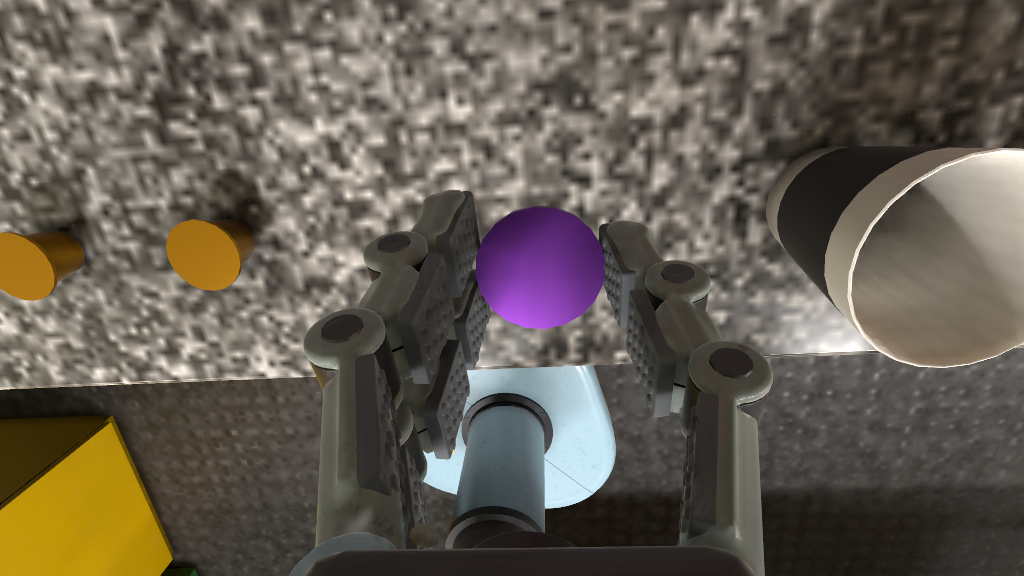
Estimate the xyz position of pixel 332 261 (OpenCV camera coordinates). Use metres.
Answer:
(-0.099, -0.015, 0.280)

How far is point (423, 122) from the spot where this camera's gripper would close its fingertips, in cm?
13.9

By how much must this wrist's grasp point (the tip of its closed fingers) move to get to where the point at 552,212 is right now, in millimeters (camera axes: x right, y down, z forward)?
(3, -15, -7)

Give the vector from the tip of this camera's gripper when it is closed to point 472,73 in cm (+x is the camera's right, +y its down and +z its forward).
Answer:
(-2.7, -9.6, 9.5)

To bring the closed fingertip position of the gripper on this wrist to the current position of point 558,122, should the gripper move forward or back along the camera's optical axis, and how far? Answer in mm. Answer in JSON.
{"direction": "forward", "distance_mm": 101}

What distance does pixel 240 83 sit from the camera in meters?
0.25

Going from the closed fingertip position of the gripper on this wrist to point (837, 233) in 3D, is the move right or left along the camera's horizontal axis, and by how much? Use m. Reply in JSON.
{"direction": "right", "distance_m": 0.107}

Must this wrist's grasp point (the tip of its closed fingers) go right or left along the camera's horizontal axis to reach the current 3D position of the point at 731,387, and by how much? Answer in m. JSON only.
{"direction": "right", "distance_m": 0.031}

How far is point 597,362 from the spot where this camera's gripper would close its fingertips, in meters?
0.16

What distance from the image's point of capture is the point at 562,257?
0.14m

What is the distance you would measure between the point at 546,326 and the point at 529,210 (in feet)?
0.12

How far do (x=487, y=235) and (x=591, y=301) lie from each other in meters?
0.04

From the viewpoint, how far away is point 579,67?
0.24m

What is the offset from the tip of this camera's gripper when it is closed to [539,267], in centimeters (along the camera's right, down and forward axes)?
(0.0, 0.0, -0.1)

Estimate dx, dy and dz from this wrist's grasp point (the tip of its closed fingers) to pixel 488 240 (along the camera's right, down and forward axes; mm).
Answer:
(-15, -8, -3)

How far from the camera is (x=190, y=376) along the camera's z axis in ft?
1.03

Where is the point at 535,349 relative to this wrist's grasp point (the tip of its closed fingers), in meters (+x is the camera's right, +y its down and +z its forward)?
(0.005, 0.041, 0.149)

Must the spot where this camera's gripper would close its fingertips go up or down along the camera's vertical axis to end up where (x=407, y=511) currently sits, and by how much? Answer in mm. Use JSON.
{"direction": "down", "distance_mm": 41}

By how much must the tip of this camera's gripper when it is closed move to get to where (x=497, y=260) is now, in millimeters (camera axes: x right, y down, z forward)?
(-12, -2, -1)

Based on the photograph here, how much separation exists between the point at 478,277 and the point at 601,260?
0.116 feet
